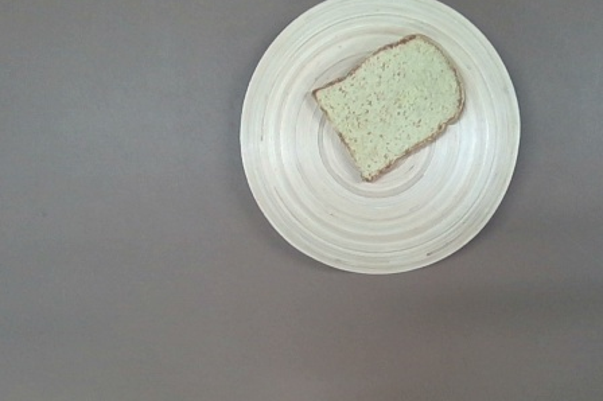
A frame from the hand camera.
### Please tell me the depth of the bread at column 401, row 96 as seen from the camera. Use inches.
That's 22.0 inches.

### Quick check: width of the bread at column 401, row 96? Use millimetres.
Approximately 139 millimetres.

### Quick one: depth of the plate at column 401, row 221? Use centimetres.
59.9 centimetres.

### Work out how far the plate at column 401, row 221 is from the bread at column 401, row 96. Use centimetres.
Somewhere around 13.7 centimetres.

